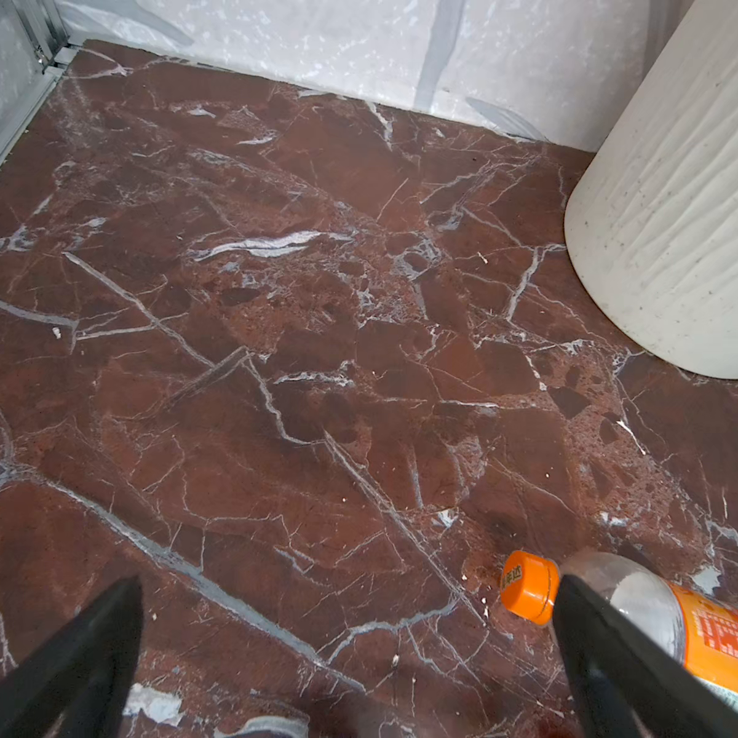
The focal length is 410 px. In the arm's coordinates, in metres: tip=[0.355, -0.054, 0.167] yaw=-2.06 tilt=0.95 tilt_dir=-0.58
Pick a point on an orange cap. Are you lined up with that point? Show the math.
Orange cap: at (531, 577)
Where the gripper would land if lowered vertically: (306, 600)
Gap right in the image ≈ 0.114 m
Gap up in the image ≈ 0.010 m
Image right, in the arm's axes = (cos(yaw), sin(yaw)) = (cos(-2.06), sin(-2.06)) = (-0.470, -0.883)
Image up, in the arm's axes = (-sin(yaw), cos(yaw)) = (0.883, -0.470)
Move = gap right × image right + gap up × image up = 0.114 × (-0.470, -0.883) + 0.010 × (0.883, -0.470) = (-0.045, -0.105) m
New position = tip + move = (0.355, -0.054) + (-0.045, -0.105) = (0.310, -0.159) m
Distance to move = √((-0.045)² + (-0.105)²) = 0.114 m
Lined up (within 0.02 m)? 0.114 ≥ 0.02, so no
